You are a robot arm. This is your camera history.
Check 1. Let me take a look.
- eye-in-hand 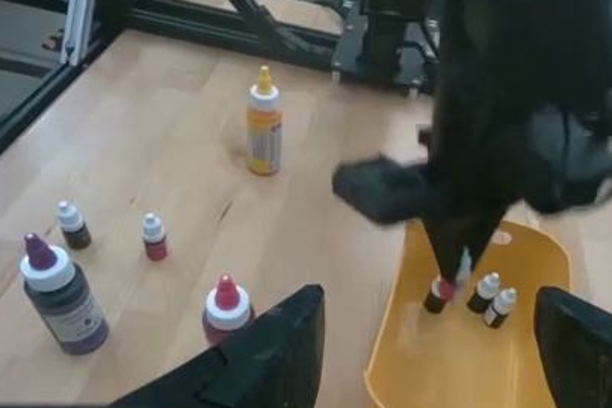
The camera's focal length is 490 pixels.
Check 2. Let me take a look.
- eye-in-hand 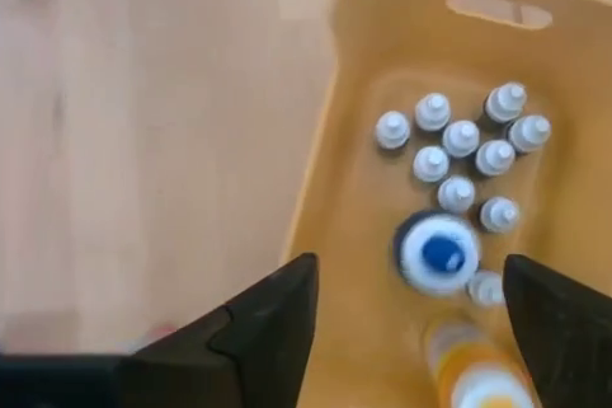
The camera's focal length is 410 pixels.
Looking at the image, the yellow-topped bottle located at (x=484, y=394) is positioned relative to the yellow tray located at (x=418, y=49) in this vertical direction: down.
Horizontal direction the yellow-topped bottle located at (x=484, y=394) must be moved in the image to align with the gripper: left.
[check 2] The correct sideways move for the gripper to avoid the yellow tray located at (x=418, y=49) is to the left.
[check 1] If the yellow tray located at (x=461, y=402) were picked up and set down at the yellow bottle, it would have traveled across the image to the left.
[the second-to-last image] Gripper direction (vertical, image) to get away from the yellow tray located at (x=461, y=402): up.
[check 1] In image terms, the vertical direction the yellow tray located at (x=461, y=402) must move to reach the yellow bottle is up.
